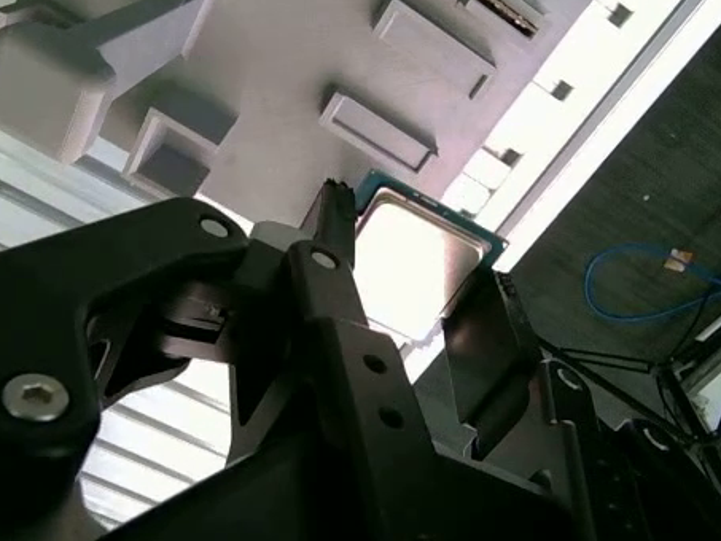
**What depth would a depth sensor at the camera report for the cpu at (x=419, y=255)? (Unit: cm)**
14.8 cm

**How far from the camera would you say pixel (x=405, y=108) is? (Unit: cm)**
30.7 cm

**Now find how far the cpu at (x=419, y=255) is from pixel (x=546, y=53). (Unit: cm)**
18.7 cm

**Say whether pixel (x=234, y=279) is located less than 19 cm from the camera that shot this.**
Yes

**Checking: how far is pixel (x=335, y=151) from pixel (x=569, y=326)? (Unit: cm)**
122.0 cm

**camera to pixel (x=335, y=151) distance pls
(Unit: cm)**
32.0 cm

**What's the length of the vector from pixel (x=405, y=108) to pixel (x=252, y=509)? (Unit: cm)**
26.3 cm

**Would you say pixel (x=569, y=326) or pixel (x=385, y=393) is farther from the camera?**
Pixel (x=569, y=326)

